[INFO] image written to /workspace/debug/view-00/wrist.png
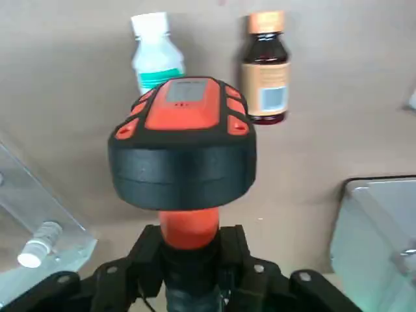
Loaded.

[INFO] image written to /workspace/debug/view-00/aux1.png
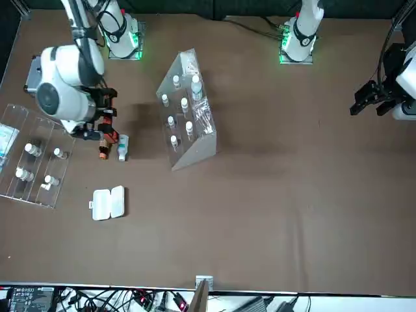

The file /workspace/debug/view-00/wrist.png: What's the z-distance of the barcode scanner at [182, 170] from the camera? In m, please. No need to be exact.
0.08 meters
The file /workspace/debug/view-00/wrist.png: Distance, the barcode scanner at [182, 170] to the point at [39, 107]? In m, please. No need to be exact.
0.28 meters
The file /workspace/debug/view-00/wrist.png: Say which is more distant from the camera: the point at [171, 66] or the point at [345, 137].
the point at [345, 137]
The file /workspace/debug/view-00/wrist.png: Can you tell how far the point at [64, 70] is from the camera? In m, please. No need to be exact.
0.26 meters
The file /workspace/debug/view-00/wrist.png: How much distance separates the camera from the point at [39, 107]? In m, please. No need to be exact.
0.28 meters
